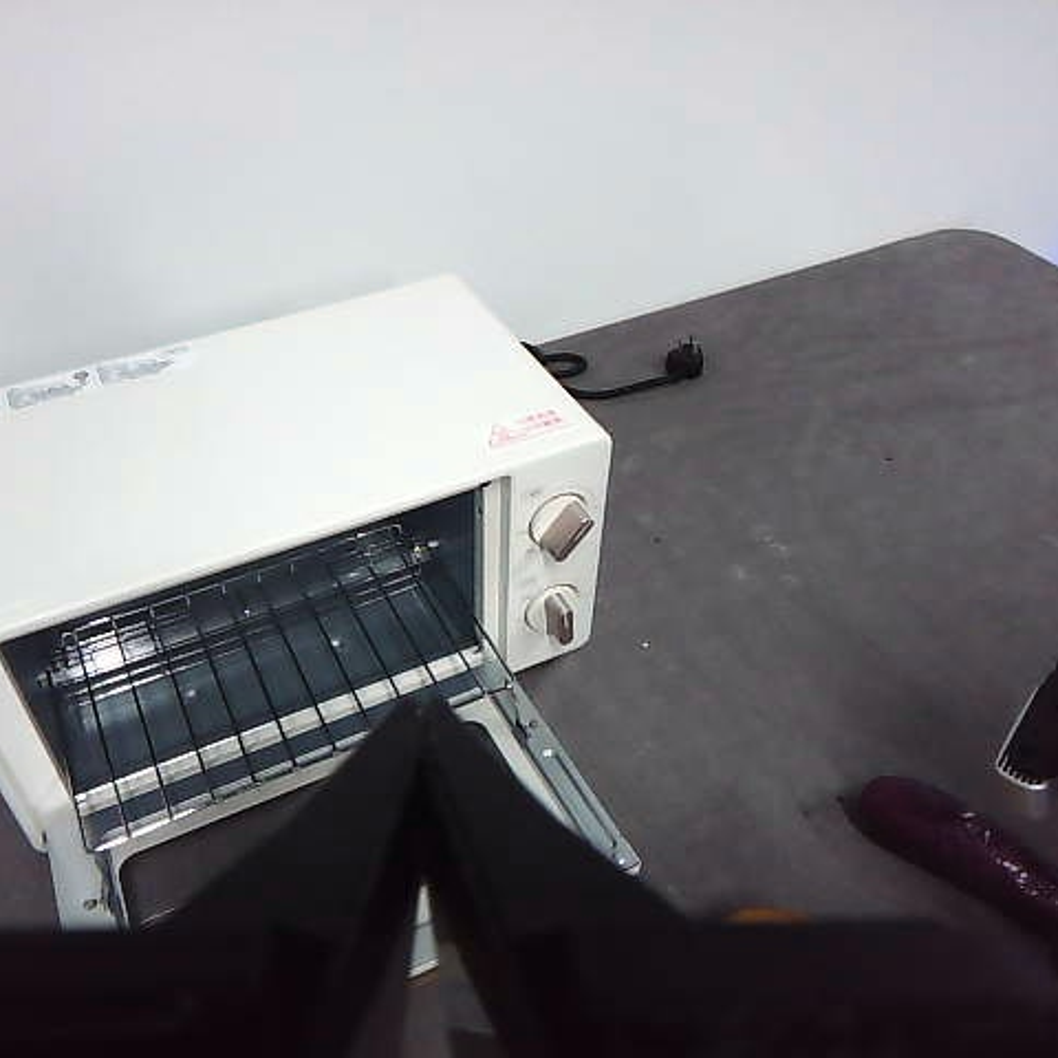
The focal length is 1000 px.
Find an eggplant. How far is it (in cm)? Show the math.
Location: (911, 816)
Edge pixels: (957, 885), (993, 820)
Apparent size = sqrt((993 - 957)^2 + (885 - 820)^2) = 74 px
True size ≈ 4.1 cm
Distance from the camera = focal length * true size / apparent size = 1000 * 4.1 / 74 = 55.4 cm
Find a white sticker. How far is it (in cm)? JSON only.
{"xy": [547, 419], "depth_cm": 55.3}
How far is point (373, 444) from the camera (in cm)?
54.5
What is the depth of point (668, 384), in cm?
93.1
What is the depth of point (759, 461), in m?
0.843
